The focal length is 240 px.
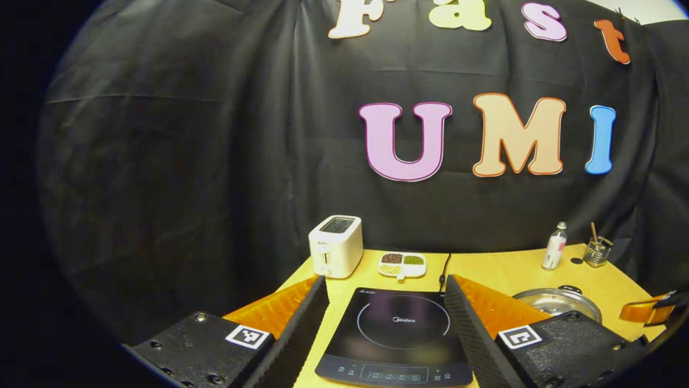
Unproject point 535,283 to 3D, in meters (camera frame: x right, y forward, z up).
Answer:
(0.555, 0.508, -0.337)

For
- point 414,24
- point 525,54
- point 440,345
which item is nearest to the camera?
point 440,345

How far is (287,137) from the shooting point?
2.893ft

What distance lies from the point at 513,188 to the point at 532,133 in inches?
8.93

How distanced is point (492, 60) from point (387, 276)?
880 mm

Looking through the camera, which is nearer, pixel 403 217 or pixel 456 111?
pixel 456 111

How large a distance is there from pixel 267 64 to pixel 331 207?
2.180 feet

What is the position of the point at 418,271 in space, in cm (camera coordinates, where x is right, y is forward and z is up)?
(22.5, 69.9, -28.3)

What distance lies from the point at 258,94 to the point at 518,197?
3.277 ft

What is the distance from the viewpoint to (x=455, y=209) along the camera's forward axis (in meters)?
0.76

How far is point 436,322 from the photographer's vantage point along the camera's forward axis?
0.42 meters

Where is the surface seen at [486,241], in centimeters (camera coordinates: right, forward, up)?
(50.4, 74.7, -21.3)

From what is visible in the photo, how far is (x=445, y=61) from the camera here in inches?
24.61

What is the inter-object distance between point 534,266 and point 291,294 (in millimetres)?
847

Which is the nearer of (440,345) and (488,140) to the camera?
(440,345)

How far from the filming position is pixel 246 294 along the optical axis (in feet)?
2.54

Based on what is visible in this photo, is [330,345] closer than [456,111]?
Yes

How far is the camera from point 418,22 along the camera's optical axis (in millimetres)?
614

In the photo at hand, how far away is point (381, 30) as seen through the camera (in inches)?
26.50

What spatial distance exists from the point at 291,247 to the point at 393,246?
0.41 meters

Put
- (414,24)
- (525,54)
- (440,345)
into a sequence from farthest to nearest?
(414,24) > (525,54) > (440,345)

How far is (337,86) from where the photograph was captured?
0.79 meters

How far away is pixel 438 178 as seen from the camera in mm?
750
